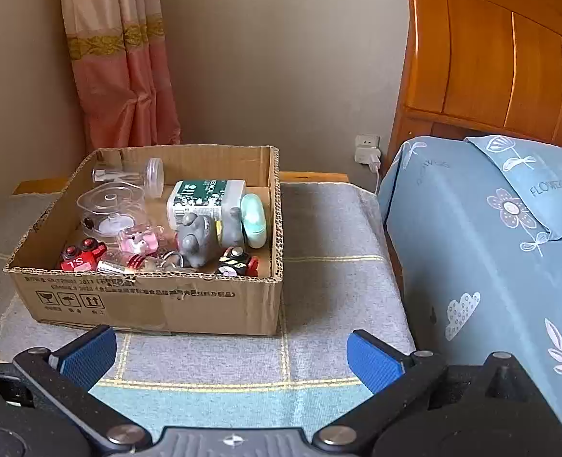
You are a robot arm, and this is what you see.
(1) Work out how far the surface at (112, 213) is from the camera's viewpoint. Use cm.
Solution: I'd estimate 37.0 centimeters.
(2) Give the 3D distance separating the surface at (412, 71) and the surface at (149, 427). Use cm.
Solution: It comes to 101.1 centimeters.
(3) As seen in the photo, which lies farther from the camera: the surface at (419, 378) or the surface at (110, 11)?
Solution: Looks like the surface at (110, 11).
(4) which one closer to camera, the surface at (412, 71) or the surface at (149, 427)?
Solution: The surface at (149, 427) is closer.
